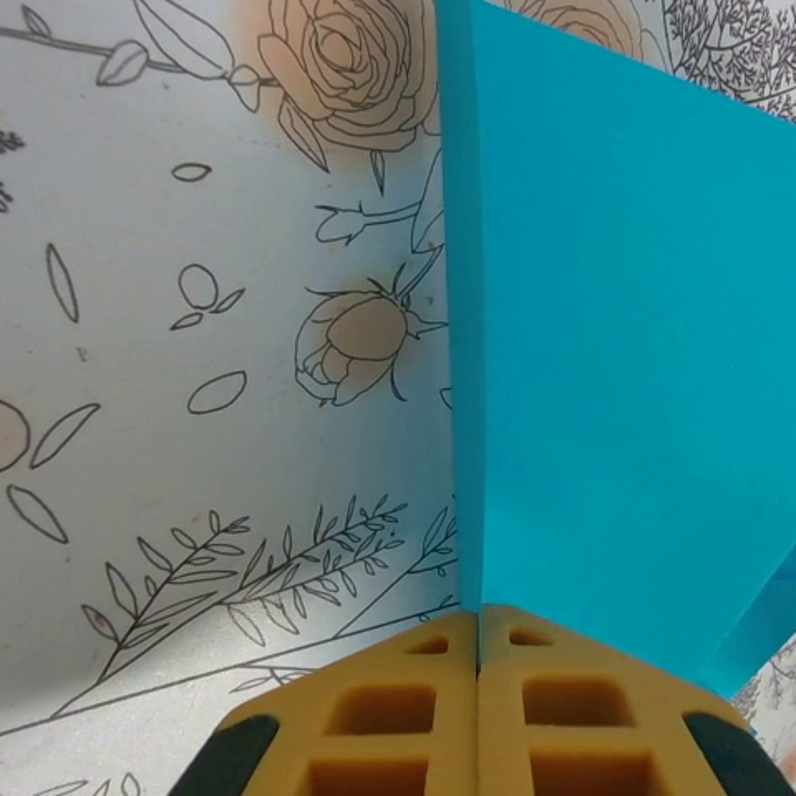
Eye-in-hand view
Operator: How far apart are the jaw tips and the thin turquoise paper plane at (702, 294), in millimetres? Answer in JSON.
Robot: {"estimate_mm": 58}
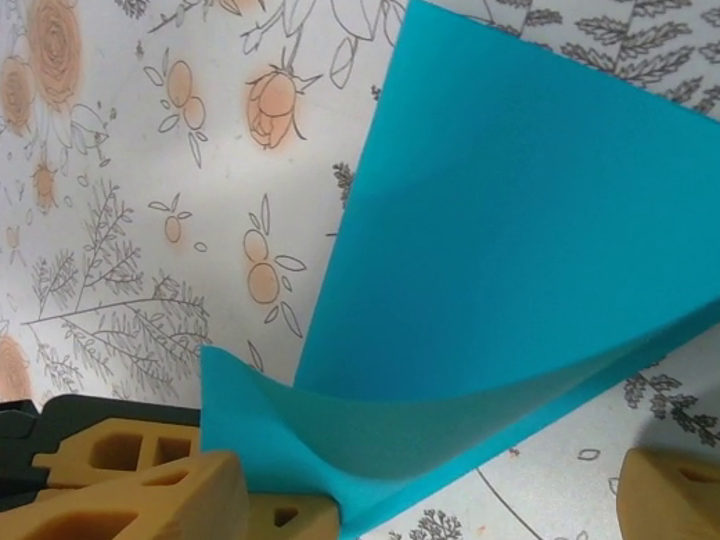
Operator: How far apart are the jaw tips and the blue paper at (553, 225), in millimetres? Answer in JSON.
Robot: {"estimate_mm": 48}
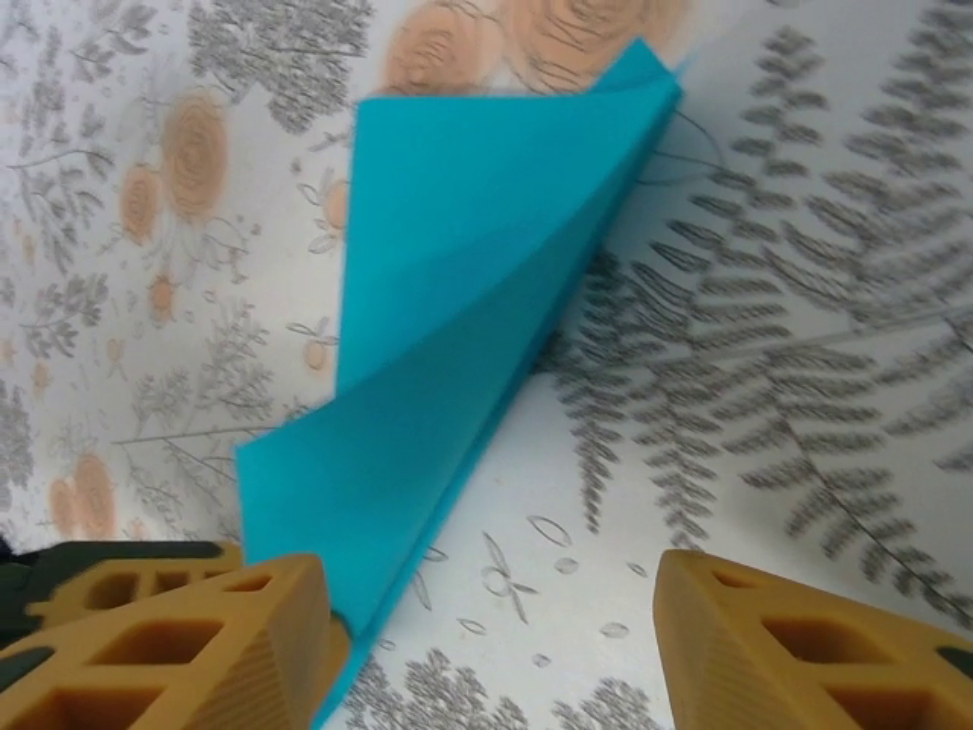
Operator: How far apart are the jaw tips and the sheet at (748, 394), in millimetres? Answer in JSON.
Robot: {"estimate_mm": 53}
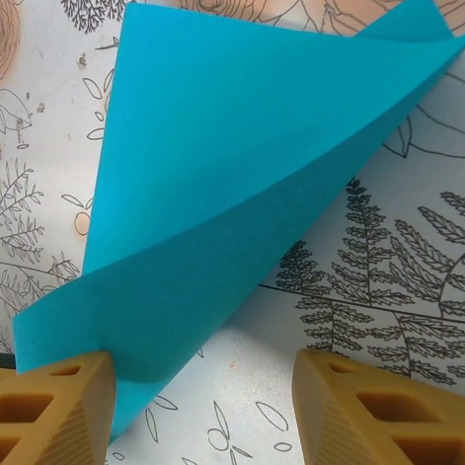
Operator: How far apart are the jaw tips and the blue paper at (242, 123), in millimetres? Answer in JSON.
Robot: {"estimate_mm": 59}
